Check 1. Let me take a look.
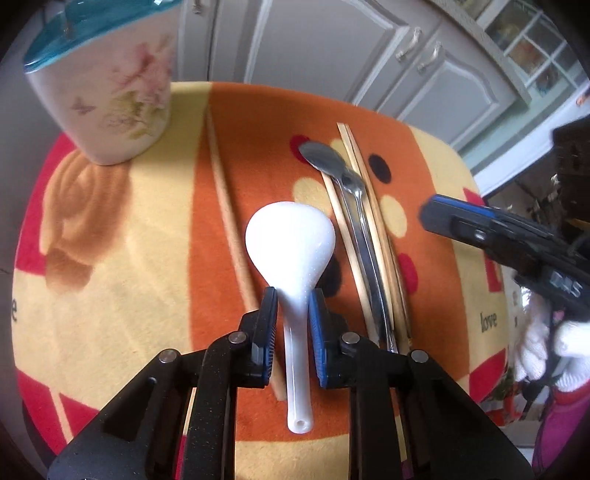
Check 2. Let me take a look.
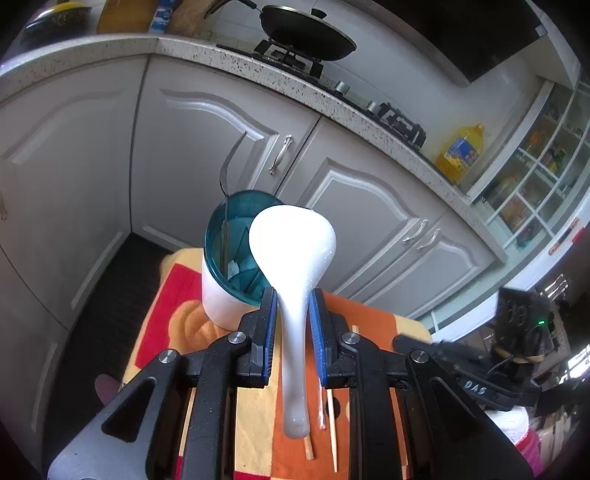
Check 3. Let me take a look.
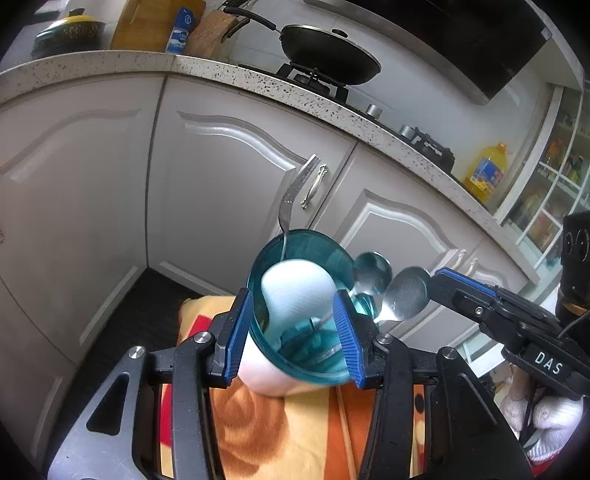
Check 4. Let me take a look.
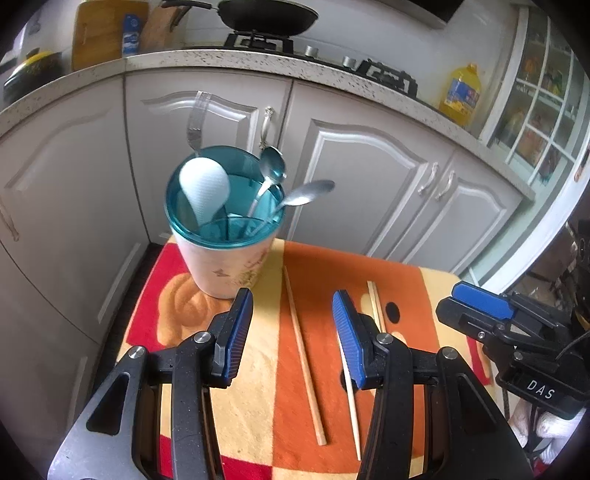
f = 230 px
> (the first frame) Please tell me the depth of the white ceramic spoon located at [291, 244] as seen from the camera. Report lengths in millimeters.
127 mm
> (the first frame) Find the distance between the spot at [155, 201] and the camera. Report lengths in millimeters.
135 mm
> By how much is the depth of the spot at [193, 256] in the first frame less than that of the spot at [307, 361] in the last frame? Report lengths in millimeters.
103 mm
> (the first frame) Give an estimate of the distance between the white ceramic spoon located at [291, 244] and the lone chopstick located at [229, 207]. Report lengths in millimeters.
53 mm
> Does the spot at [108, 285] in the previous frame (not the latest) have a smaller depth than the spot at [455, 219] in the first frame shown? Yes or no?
no
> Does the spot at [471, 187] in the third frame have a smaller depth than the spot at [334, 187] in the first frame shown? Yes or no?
no
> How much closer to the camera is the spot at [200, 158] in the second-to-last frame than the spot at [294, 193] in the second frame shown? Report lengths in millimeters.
108 mm
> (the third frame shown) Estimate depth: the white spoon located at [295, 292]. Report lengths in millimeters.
155 mm
